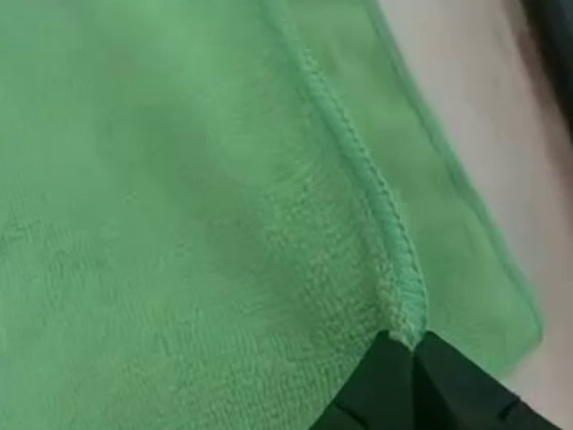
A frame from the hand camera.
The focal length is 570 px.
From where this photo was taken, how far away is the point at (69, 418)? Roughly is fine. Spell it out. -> fifteen centimetres
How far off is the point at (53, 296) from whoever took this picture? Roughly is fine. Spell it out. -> sixteen centimetres
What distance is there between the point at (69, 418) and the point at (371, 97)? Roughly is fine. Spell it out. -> thirteen centimetres
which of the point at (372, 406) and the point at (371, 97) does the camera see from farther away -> the point at (371, 97)
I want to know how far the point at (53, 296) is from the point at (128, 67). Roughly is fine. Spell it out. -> seven centimetres
